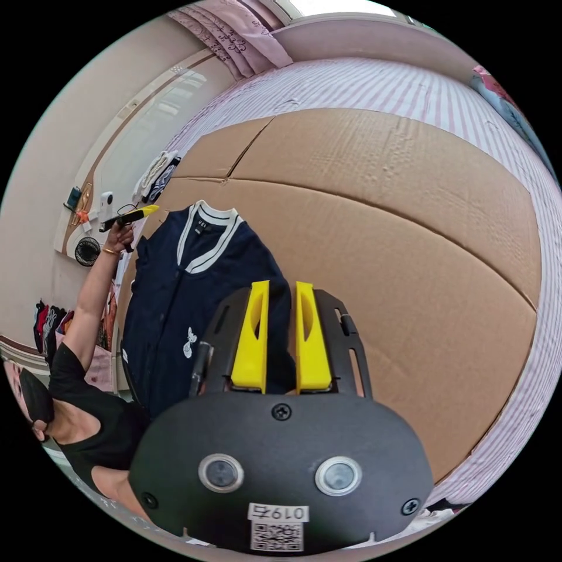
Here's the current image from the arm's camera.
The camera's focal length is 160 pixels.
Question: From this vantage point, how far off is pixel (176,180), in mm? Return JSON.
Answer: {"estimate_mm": 604}

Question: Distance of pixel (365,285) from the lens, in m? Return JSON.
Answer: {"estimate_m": 0.206}

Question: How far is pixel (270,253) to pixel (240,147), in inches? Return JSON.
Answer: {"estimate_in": 17.1}

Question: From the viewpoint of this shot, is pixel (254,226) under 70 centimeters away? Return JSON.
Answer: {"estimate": true}

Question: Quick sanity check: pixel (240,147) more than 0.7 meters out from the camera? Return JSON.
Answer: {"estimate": false}

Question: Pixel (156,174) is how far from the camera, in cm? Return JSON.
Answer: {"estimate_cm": 62.6}

